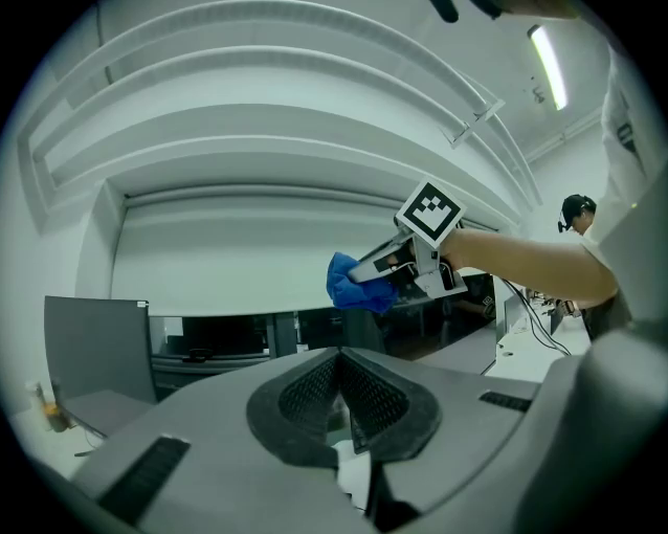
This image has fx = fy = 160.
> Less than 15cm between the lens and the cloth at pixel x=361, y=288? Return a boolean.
False
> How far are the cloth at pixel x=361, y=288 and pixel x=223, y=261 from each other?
61.4cm.
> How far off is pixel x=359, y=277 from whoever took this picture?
25.7cm.
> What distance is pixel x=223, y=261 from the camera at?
59.2cm.
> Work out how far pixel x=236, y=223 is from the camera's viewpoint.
64.3cm.
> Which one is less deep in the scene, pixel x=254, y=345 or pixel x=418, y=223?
Pixel x=418, y=223.
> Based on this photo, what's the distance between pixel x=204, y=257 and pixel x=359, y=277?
67.5cm.
